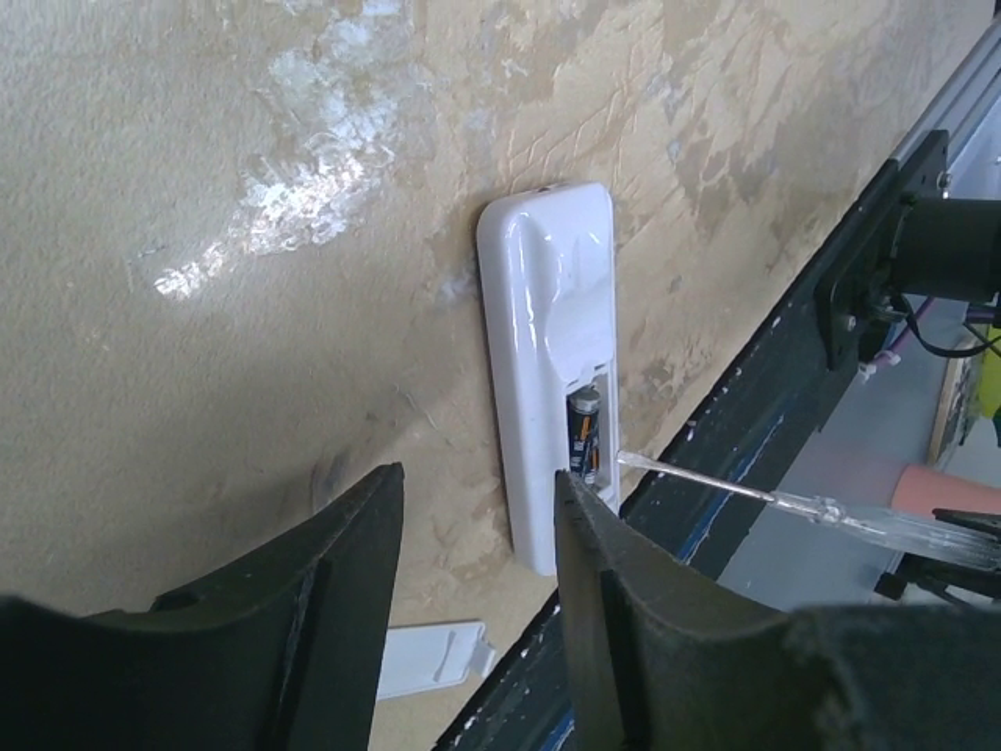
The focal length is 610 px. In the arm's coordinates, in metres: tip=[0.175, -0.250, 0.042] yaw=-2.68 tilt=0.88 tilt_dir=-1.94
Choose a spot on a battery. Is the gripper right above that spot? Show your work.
Battery: pixel (585, 399)
Spot straight below the gripper: (398, 439)
Gap right in the image ≈ 0.054 m
Gap up in the image ≈ 0.005 m
Image right, in the arm's axes = (cos(yaw), sin(yaw)) = (cos(-2.68), sin(-2.68)) = (-0.895, -0.445)
Image up, in the arm's axes = (-sin(yaw), cos(yaw)) = (0.445, -0.895)
Move = gap right × image right + gap up × image up = 0.054 × (-0.895, -0.445) + 0.005 × (0.445, -0.895) = (-0.046, -0.029) m
Goal = tip + move = (0.175, -0.250) + (-0.046, -0.029) = (0.129, -0.279) m
Distance to move = √((-0.046)² + (-0.029)²) = 0.054 m
Lined up (within 0.02 m)? 0.054 ≥ 0.02, so no
